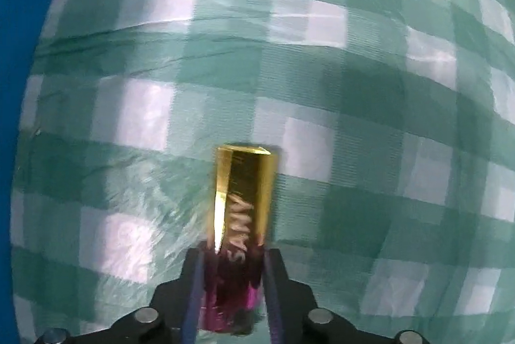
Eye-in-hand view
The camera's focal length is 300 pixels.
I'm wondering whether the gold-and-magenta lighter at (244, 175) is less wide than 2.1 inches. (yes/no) Yes
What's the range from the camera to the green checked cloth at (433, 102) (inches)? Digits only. 4.8
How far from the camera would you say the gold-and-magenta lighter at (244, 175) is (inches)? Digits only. 4.4
